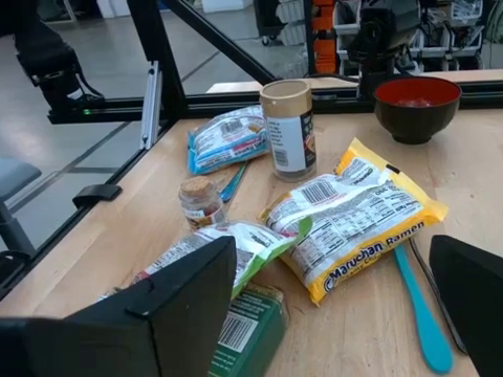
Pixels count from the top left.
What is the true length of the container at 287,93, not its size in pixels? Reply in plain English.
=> close to 11.8 centimeters
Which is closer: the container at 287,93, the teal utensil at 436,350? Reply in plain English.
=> It looks like the teal utensil is nearer.
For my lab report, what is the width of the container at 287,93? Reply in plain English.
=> Approximately 5.1 centimeters.
